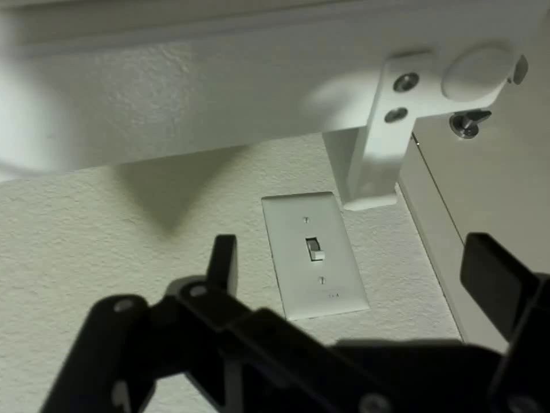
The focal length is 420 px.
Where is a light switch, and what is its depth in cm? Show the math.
Position in the image: (315, 267)
Edge pixels: (273, 262), (349, 245)
Size in the image = √((349 - 273)² + (262 - 245)²) = 78 px
Actual size ≈ 7.4 cm
Depth = focal length · actual size / size in the image = 420 · 7.4 / 78 = 39.8 cm
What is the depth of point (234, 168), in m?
0.42
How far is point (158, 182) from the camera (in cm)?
39.6
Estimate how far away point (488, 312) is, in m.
0.14
